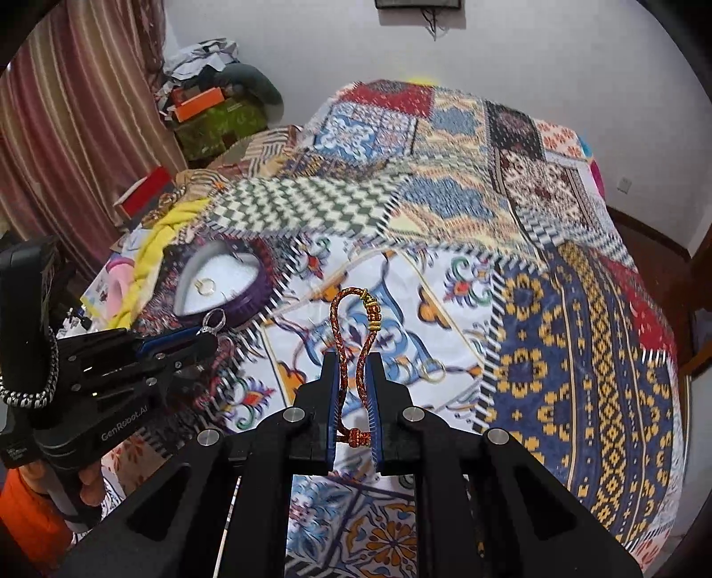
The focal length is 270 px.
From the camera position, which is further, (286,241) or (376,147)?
(376,147)

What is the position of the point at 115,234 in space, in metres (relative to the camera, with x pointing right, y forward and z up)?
(-1.411, 1.202, 0.363)

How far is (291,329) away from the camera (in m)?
0.237

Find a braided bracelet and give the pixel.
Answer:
(352, 325)

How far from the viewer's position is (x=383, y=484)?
14.8cm

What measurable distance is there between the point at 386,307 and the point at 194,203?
18.75 inches

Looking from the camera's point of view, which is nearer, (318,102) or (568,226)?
(568,226)

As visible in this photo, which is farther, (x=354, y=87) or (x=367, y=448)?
(x=354, y=87)

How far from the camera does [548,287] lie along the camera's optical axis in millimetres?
192

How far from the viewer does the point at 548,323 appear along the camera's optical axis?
0.569 ft

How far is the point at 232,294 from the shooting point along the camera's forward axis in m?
0.244

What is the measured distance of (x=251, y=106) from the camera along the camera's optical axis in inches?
52.49

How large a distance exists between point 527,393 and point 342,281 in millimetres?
177

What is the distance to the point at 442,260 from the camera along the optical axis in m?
0.228

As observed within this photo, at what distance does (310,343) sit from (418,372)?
92 mm

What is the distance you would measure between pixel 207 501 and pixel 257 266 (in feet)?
0.752

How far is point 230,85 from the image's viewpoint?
111.1 cm

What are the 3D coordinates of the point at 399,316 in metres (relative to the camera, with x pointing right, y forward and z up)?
(0.043, 0.223, -0.019)
